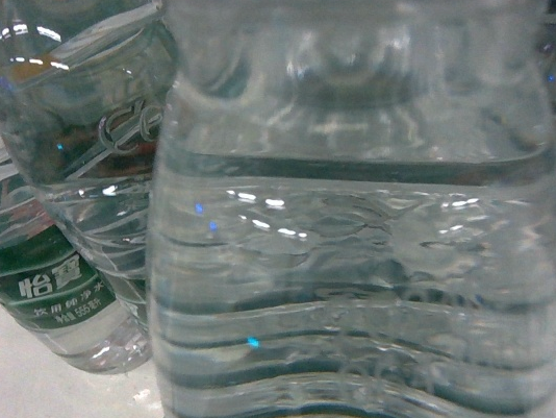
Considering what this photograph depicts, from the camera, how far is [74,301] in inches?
6.83

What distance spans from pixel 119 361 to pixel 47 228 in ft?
0.335

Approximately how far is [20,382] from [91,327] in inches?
3.49

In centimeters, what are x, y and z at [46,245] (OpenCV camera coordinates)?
(-8.4, 1.3, 15.3)

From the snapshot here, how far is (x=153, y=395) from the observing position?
0.220 m

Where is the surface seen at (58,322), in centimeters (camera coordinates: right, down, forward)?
(-9.4, 4.9, 17.8)

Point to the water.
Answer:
(358,288)

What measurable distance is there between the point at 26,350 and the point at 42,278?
0.405 ft

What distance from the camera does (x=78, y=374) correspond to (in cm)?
23.3

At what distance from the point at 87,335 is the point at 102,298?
0.024 meters

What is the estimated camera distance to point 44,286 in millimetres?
162

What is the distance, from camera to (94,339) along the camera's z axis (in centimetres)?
19.7

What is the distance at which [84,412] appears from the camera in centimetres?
21.8

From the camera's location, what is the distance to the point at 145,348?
222mm

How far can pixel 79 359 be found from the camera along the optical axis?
0.691 ft
